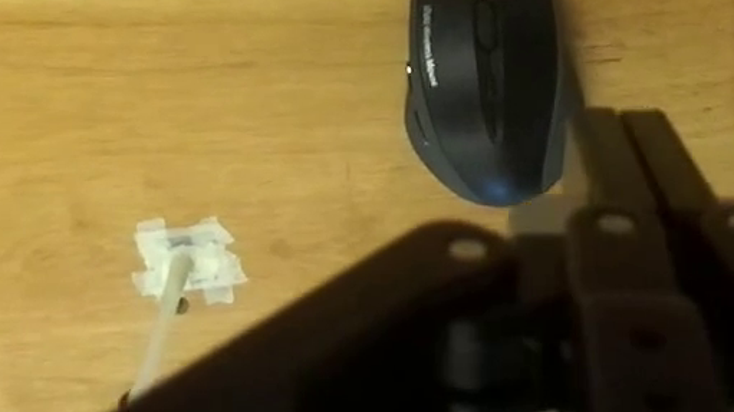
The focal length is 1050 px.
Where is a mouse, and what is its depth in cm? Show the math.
Pixel: (490, 72)
Edges: (408, 86), (579, 86)
Span in pixels = 579 − 408 = 171 px
Actual span ≈ 6.7 cm
Depth = focal length × actual span ÷ span in pixels = 1050 × 6.7 ÷ 171 = 41.1 cm
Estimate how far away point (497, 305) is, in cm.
11.8
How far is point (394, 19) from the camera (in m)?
0.419
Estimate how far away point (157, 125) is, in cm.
43.7
